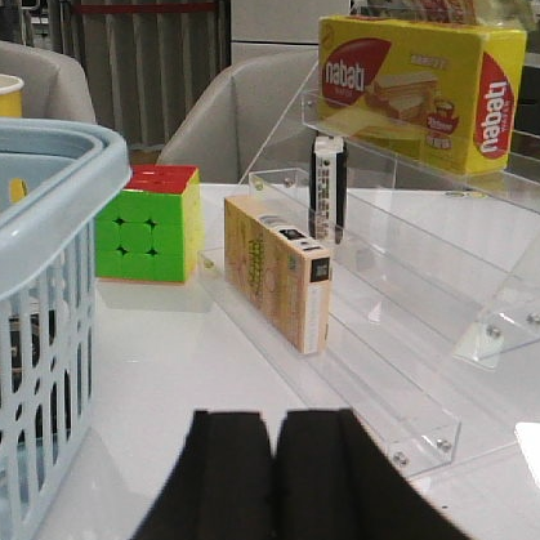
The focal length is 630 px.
(1) What's the actual width across the yellow nabati box at [420, 83]?
[1] 5 centimeters
[2] 9 centimeters
Solution: 2
(2) How far away does the puzzle cube at [147, 226] sit from the point where this was shot?
[1] 32 centimeters
[2] 17 centimeters
[3] 58 centimeters
Solution: 3
(3) Report the point-to-point distance between the tan box at [277, 268] and the yellow nabati box at [420, 83].
[1] 17 centimeters
[2] 9 centimeters
Solution: 1
